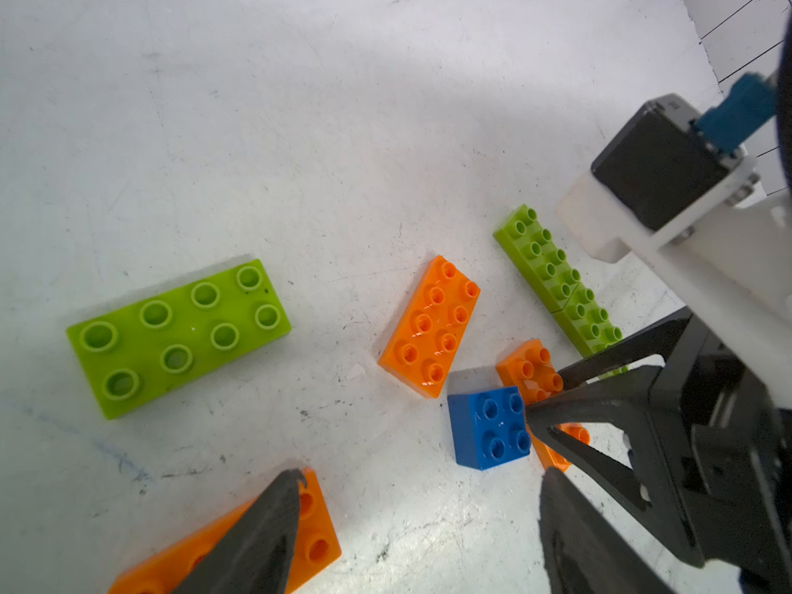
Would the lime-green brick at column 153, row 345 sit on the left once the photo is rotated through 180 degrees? no
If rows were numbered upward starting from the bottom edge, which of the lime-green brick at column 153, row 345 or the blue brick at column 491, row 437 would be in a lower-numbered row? the blue brick
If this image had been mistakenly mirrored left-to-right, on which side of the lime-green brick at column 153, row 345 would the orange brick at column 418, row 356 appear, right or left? left
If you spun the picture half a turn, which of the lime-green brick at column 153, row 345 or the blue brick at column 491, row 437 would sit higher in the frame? the blue brick
